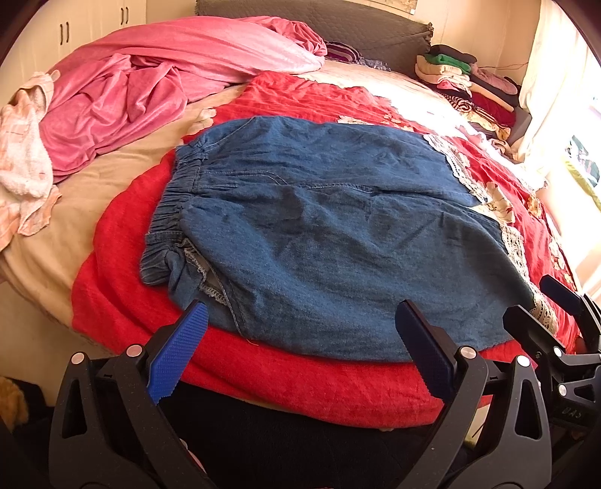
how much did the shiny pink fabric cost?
i can't tell its price from a photo.
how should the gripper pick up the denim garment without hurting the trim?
grip it by the thick gathered end and lift slowly so the lacy edges don't snag.
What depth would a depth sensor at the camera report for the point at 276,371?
142 millimetres
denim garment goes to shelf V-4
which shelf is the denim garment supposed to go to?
it should go to shelf V-4.
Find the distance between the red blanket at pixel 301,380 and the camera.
141 millimetres
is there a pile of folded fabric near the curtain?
yes, there is
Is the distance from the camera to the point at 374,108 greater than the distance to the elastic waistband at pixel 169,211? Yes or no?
yes
